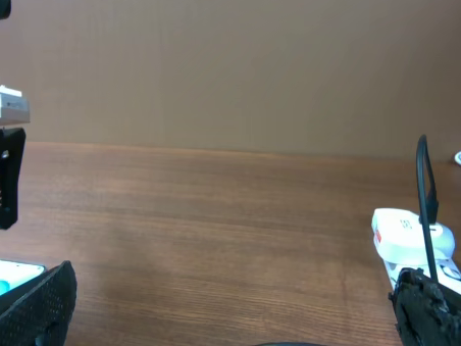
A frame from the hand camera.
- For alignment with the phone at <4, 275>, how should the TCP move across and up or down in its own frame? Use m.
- Left 0.241 metres, then down 0.178 metres
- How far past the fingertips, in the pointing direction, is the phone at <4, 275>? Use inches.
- 7.4 inches
